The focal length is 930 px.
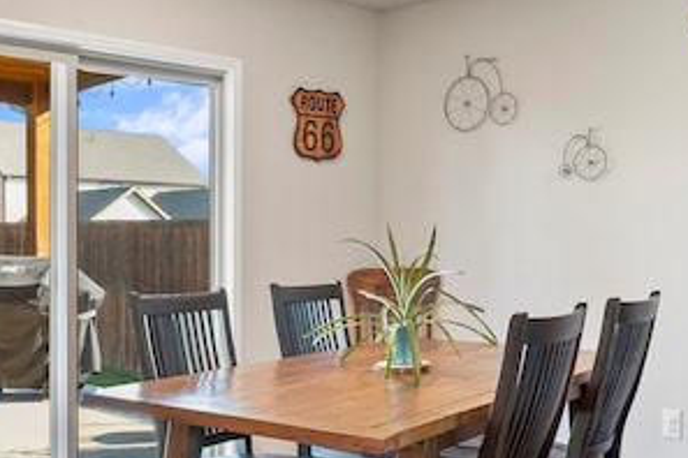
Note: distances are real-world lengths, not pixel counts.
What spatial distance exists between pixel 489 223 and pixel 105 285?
194 cm

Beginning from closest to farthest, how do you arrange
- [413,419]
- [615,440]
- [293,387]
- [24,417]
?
[413,419], [293,387], [615,440], [24,417]

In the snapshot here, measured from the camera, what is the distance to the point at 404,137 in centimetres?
515

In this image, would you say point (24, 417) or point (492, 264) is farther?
point (492, 264)

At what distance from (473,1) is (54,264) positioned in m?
2.50

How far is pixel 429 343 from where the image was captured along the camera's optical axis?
358 cm

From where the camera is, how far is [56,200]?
381cm

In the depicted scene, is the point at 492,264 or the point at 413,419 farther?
the point at 492,264

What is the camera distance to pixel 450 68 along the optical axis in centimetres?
496

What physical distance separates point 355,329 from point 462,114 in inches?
50.4

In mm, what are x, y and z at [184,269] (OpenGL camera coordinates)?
(-765, -194, -4382)

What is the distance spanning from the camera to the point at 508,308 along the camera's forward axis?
15.4 ft

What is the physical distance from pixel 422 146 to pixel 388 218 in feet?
1.47

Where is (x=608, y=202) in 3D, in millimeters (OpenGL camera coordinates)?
(1169, 116, -4342)

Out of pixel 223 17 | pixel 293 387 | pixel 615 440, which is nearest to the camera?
pixel 293 387

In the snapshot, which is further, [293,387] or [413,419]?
[293,387]

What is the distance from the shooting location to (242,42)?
453 cm

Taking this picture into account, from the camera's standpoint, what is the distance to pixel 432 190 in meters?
5.01

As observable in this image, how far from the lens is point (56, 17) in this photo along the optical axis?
149 inches

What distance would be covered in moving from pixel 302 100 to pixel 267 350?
1288 mm

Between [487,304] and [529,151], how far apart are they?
79 centimetres

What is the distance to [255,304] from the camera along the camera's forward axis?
457 centimetres

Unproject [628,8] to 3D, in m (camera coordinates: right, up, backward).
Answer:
(1.24, 0.97, -4.30)
